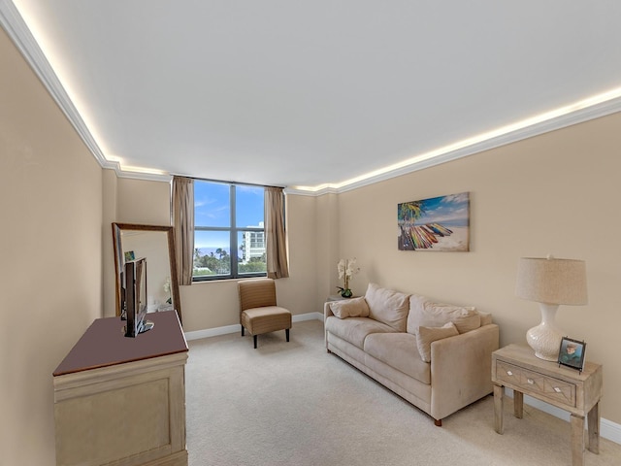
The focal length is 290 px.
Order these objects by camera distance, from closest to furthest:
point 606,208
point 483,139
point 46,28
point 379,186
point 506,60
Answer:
1. point 46,28
2. point 506,60
3. point 606,208
4. point 483,139
5. point 379,186

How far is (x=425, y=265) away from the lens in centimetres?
370

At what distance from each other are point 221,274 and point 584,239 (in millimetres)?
4623

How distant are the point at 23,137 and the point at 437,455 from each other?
3197 mm

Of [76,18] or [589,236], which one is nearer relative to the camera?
[76,18]

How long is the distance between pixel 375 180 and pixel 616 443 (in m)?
3.58

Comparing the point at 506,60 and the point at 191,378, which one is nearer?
the point at 506,60

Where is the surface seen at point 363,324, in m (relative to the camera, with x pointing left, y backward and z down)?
(-0.64, -3.47, 1.12)

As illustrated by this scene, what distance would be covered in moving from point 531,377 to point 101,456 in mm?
2680

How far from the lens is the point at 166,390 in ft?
4.61

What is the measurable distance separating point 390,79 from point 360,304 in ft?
9.47

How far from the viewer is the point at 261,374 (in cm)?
333

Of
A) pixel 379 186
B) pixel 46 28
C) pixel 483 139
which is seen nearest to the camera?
pixel 46 28

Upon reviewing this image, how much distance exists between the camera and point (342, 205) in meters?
5.32

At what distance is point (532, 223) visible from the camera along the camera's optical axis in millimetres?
2652

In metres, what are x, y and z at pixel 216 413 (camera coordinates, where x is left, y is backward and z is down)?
(0.85, -2.60, 1.64)

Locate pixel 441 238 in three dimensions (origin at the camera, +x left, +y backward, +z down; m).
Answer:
(-1.57, -3.43, 0.06)

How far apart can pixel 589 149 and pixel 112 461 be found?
3726mm

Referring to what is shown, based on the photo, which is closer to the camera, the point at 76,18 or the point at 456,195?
the point at 76,18

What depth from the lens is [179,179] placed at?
4.43 meters

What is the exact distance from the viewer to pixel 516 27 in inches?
57.9

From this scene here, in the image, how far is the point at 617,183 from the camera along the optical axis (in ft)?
7.09

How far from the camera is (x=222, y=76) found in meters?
1.89
